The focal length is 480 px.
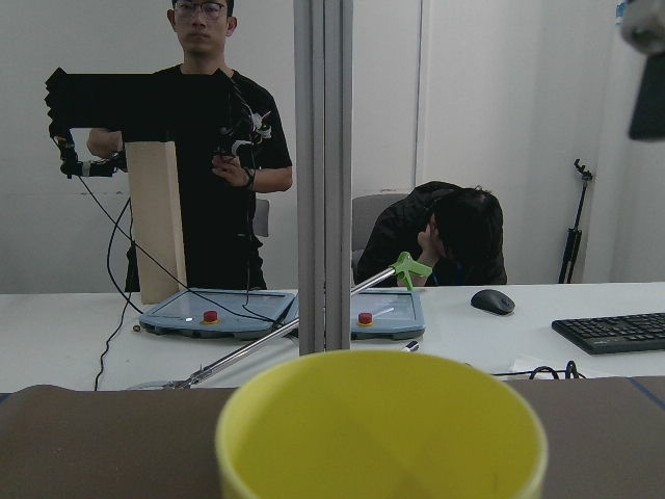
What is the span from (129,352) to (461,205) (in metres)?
0.948

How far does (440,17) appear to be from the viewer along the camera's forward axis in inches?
90.69

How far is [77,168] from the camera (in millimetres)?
1335

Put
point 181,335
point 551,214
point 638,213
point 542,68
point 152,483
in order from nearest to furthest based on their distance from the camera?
point 152,483
point 181,335
point 638,213
point 542,68
point 551,214

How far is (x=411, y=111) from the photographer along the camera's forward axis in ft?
7.877

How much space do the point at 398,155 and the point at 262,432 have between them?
2.411m

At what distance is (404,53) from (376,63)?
0.471 ft

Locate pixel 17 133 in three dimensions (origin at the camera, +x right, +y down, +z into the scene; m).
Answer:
(-1.511, -0.568, 2.302)

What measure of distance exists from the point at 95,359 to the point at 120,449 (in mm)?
483

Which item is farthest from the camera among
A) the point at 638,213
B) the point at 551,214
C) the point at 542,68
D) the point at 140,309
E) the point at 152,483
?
the point at 551,214

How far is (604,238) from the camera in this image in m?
2.264

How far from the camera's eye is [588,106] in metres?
2.442

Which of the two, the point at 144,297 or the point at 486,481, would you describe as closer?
the point at 486,481

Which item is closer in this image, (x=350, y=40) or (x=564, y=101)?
(x=350, y=40)

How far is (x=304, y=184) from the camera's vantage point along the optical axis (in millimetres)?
535

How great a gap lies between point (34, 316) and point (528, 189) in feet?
7.456

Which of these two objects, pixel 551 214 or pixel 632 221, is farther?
pixel 551 214

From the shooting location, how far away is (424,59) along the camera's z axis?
2337 millimetres

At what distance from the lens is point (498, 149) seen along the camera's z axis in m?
2.475

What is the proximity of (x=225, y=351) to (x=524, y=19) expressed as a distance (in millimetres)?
2224

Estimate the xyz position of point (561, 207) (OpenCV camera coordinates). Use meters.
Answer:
(1.211, -0.238, 2.561)

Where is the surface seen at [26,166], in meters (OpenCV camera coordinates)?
(-1.489, -0.415, 2.341)

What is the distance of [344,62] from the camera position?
0.513m
